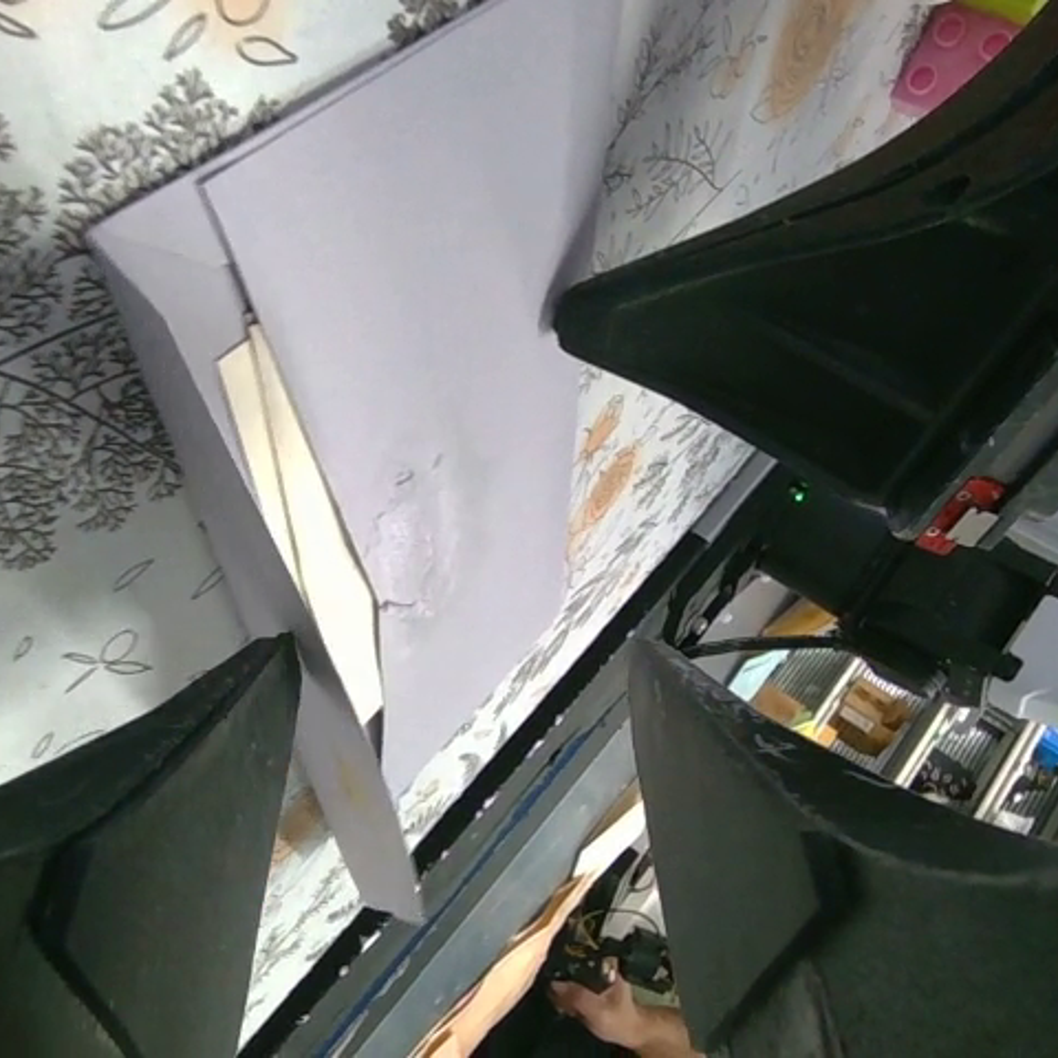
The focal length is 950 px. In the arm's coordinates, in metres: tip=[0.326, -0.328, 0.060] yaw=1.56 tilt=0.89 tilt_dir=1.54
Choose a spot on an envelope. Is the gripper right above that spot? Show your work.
Envelope: at (338, 274)
Spot straight below the gripper: (262, 523)
Offset right in the image ≈ 0.025 m
Offset up in the image ≈ 0.038 m
Image right, in the arm's axes = (cos(yaw), sin(yaw)) = (cos(1.56), sin(1.56)) = (0.011, 1.000)
Image up, in the arm's axes = (-sin(yaw), cos(yaw)) = (-1.000, 0.011)
Move = offset right × image right + offset up × image up = 0.025 × (0.011, 1.000) + 0.038 × (-1.000, 0.011) = (-0.038, 0.025) m
Goal = tip + move = (0.326, -0.328) + (-0.038, 0.025) = (0.288, -0.303) m
Distance to move = √((-0.038)² + 0.025²) = 0.045 m
Lined up (within 0.02 m)? 0.045 ≥ 0.02, so no
